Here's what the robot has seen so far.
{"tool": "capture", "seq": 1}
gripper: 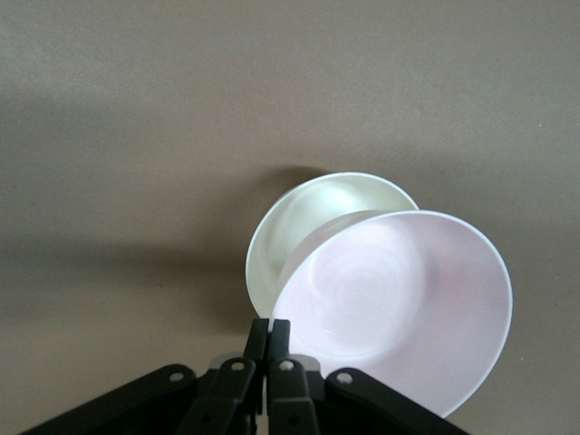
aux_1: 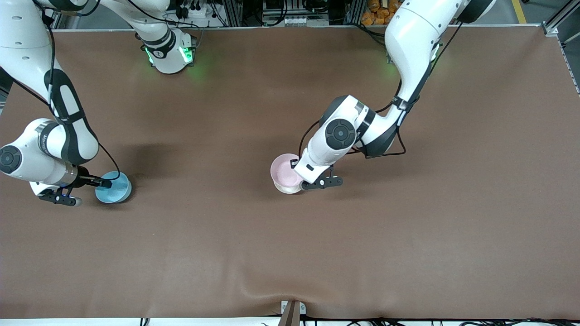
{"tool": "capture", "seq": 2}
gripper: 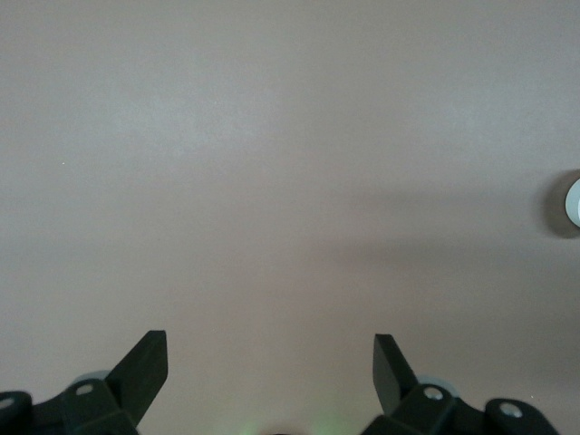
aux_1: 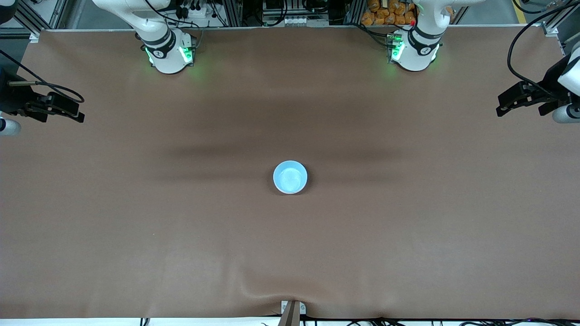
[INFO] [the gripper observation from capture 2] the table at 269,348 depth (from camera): 25.6 inches
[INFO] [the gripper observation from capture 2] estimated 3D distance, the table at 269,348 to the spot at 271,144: 14.6 inches
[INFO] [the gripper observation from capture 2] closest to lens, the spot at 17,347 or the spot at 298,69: The spot at 298,69
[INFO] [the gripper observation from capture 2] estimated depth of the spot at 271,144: 23.1 inches
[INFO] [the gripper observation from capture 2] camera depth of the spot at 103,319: 25.5 inches
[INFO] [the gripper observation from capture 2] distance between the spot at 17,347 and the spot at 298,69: 28.5 inches
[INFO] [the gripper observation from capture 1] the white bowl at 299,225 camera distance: 9.6 inches
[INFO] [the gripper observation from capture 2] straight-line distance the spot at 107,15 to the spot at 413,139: 21.0 inches
